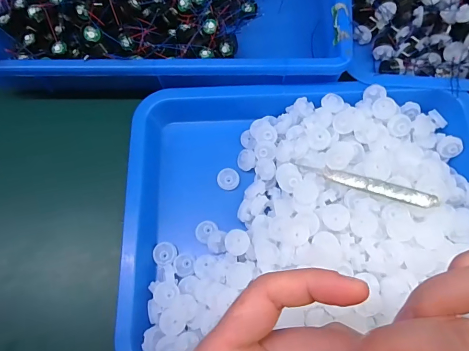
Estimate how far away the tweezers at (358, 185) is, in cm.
29.0
